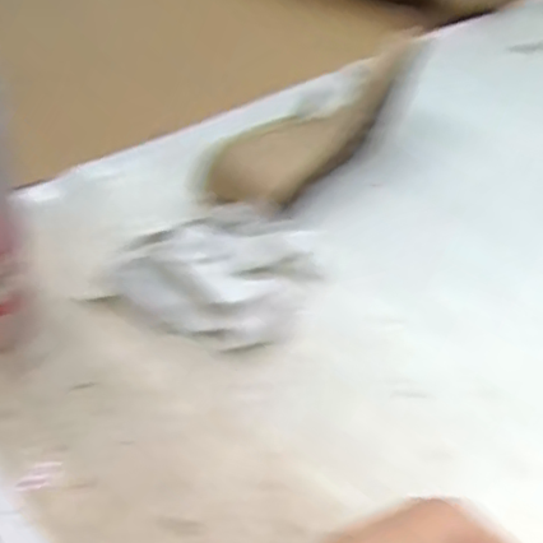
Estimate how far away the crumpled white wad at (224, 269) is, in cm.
52.4
